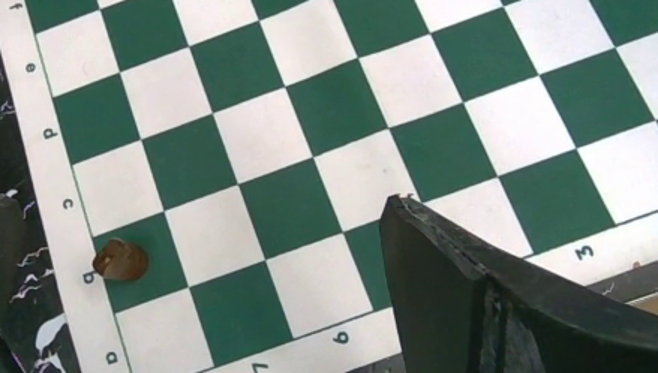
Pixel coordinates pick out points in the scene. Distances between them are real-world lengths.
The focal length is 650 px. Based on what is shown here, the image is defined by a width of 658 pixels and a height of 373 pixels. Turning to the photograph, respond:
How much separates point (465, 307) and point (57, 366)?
9.57 inches

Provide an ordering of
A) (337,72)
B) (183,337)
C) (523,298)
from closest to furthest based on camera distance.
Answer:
(523,298) < (183,337) < (337,72)

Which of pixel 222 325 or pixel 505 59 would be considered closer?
pixel 222 325

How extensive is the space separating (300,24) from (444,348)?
0.229m

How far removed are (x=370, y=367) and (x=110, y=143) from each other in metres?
0.157

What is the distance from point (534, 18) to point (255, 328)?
19.3 cm

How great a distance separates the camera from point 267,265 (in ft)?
0.970

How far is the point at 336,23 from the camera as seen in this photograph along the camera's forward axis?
0.314 m

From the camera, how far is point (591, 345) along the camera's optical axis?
0.071m

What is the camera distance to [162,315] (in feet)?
0.956

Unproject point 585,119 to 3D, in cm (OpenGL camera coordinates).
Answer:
(11.3, 3.1, -30.9)

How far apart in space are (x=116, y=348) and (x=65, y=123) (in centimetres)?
11.0

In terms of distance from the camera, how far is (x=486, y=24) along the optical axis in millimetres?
315

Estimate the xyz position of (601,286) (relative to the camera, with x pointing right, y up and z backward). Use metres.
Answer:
(0.112, -0.041, -0.297)

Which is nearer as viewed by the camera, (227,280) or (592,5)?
(227,280)

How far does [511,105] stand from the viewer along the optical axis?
0.309 metres

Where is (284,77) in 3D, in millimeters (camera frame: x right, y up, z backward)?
(-22, 53, -310)

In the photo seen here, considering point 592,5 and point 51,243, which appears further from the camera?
point 592,5

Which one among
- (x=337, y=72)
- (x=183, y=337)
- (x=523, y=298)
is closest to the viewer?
(x=523, y=298)

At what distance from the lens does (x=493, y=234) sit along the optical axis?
29.9 cm

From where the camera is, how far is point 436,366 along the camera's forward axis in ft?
0.386

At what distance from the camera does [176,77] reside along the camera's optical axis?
0.309 meters

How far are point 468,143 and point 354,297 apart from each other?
86mm
